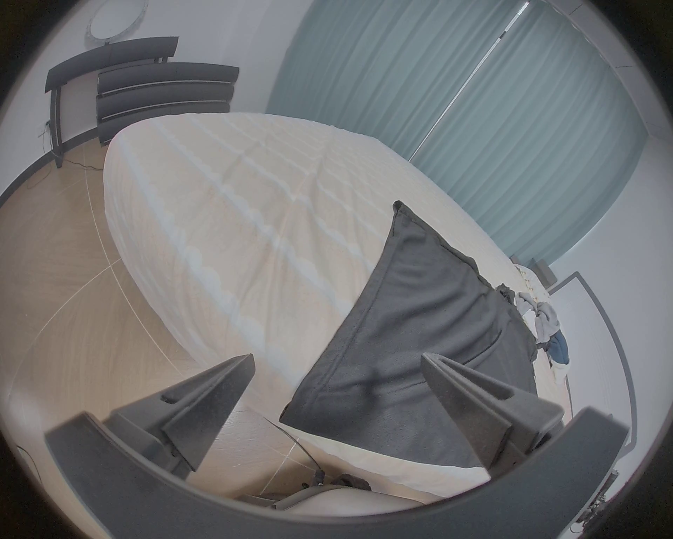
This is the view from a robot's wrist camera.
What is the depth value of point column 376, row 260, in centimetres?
22.5
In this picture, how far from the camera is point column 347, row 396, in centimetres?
12.0
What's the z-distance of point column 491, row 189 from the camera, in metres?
1.102
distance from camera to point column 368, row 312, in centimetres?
17.0
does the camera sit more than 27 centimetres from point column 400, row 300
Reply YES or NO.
NO
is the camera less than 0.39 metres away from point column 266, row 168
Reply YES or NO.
YES
